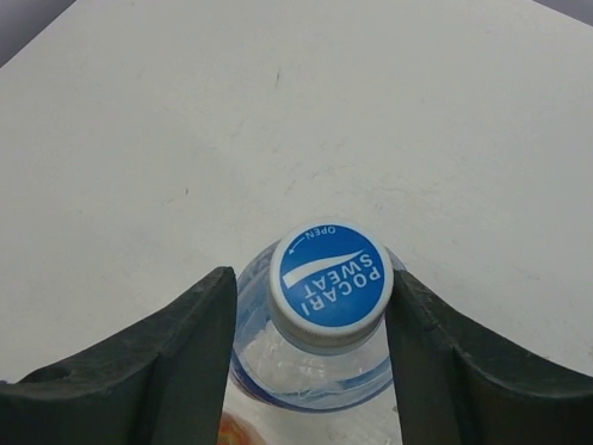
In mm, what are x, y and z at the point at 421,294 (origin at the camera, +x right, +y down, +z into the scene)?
(29, 17, 119)

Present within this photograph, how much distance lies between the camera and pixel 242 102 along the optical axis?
1.302 ft

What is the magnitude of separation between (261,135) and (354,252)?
27.0cm

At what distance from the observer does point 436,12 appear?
0.428 metres

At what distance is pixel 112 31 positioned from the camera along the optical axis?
1.408 feet

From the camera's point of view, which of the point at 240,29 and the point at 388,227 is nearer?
the point at 388,227

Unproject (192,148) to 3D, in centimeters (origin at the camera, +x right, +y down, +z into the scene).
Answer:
(-7.5, -5.4, 38.2)

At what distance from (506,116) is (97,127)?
30.9 cm

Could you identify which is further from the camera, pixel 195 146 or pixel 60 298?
pixel 195 146

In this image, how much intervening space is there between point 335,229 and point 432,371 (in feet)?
0.171

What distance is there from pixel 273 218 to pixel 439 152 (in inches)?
5.15

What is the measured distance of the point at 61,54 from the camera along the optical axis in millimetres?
421

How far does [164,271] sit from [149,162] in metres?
0.084

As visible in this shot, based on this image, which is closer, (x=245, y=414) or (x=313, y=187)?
(x=245, y=414)

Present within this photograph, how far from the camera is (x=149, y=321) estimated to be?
0.104 m

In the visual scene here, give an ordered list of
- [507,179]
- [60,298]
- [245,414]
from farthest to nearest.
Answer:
[507,179] > [60,298] > [245,414]

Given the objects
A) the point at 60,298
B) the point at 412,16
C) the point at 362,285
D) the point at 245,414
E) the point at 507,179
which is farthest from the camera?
the point at 412,16

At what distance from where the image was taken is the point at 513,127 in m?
0.381

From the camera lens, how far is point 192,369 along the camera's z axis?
3.77 inches

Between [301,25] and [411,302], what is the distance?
0.361m

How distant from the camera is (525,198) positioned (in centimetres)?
35.7

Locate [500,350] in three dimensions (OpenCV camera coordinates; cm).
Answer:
(3.5, 2.2, 8.7)

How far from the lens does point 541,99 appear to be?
39.0 cm
